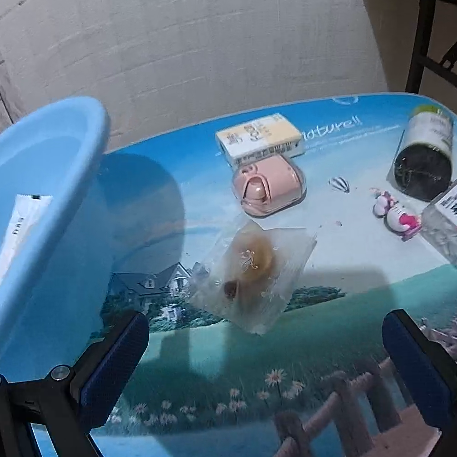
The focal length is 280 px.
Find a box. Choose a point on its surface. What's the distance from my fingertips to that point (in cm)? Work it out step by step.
Where the fingertips would meet: pixel (264, 304), depth ≈ 13.1 cm
Box: pixel (257, 139), depth ≈ 21.9 cm
Forward = object depth - fingertip depth = 21.9 - 13.1 = 8.8 cm
Right of the fingertips ≈ -0.6 cm
Down from the fingertips ≈ -11.0 cm
Total distance = sqrt(forward^2 + right^2 + down^2) = sqrt(8.8^2 + (-0.6)^2 + (-11.0)^2) = 14.1 cm
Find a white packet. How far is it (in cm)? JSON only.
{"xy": [229, 287], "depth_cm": 16.0}
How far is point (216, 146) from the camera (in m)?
0.257
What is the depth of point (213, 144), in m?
0.258
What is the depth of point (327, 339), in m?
0.138
